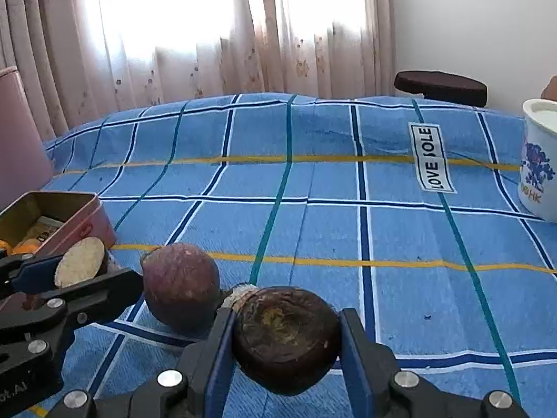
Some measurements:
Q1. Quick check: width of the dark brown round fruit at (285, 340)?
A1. Best guess: 3.7 centimetres.

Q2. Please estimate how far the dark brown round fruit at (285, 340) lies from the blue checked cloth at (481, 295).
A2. About 14.4 centimetres, straight-line.

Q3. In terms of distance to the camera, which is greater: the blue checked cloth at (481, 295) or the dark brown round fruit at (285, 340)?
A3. The blue checked cloth is more distant.

